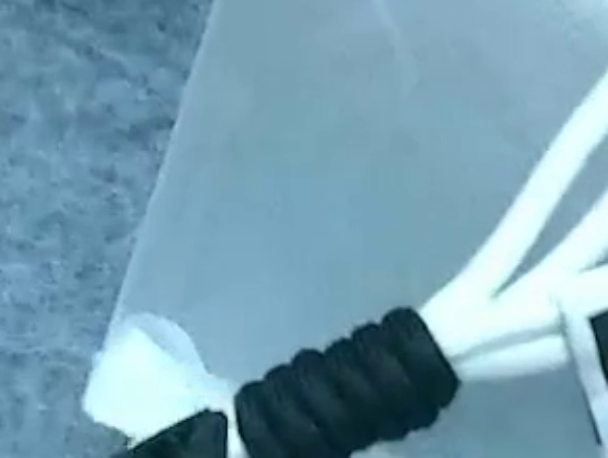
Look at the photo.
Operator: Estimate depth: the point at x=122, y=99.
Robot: The estimated depth of the point at x=122, y=99 from the camera is 0.187 meters.
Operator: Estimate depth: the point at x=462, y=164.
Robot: The estimated depth of the point at x=462, y=164 from the camera is 0.168 meters.
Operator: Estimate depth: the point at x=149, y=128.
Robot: The estimated depth of the point at x=149, y=128 from the camera is 0.185 meters.
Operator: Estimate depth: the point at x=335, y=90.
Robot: The estimated depth of the point at x=335, y=90 from the camera is 0.175 meters.
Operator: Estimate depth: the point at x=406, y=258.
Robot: The estimated depth of the point at x=406, y=258 from the camera is 0.169 meters.
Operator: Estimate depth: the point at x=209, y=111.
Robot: The estimated depth of the point at x=209, y=111 from the camera is 0.182 meters.
